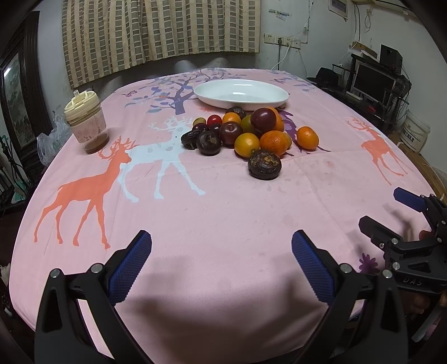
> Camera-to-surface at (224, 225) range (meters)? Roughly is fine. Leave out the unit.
0.18
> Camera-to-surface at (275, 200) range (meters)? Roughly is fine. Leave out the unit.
0.19
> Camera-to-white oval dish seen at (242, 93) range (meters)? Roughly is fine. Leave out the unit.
0.47
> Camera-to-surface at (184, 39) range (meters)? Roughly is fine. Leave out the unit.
0.84
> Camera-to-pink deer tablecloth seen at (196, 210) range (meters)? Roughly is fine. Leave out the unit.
0.19
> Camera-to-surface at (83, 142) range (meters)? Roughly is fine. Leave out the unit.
0.26
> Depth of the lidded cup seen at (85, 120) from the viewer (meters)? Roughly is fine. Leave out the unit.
0.23
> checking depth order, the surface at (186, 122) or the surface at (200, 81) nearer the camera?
surface at (186, 122)
